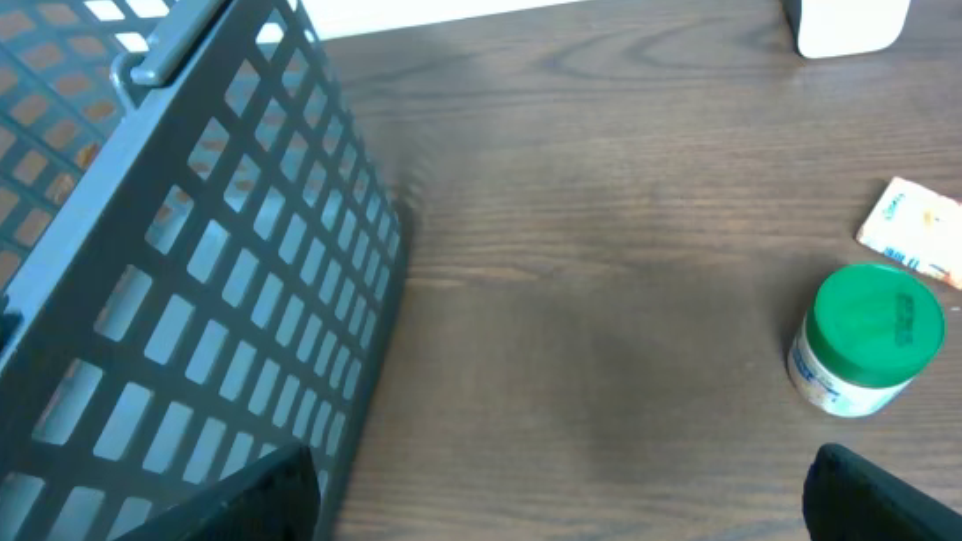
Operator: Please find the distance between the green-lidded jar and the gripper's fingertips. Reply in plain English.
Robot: Right now, the green-lidded jar is 26.6 centimetres from the gripper tips.
